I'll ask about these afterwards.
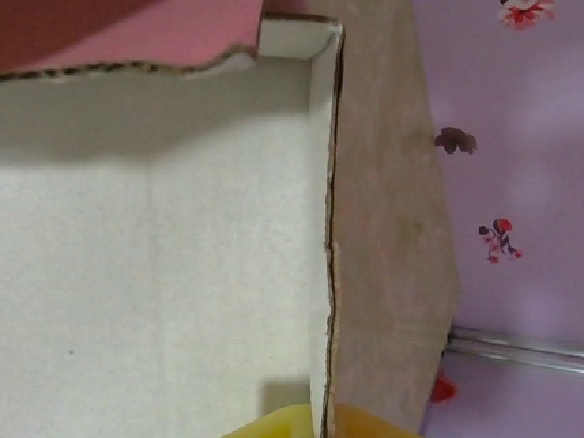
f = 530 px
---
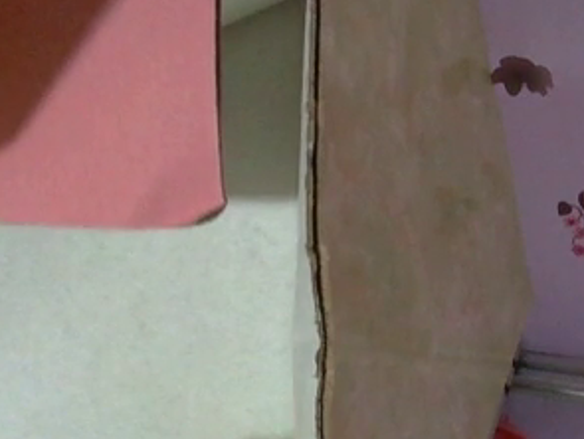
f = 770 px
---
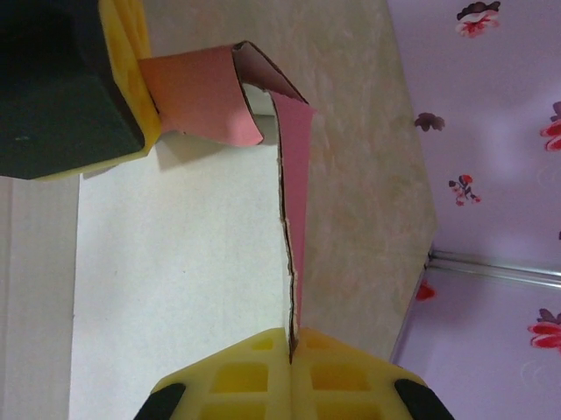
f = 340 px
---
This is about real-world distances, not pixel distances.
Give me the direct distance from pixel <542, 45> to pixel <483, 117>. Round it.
Around 4in.
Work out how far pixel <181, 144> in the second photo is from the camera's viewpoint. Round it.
Around 3in.
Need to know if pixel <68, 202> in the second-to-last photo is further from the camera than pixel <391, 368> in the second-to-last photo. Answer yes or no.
No.
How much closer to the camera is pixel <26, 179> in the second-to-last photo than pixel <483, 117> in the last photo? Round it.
15in.
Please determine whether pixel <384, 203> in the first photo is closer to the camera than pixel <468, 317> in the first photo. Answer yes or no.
Yes.
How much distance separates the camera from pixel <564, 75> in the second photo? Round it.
Around 21in.
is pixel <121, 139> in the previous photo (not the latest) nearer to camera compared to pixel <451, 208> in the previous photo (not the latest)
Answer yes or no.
Yes.
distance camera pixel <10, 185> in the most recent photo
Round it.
Around 6in.
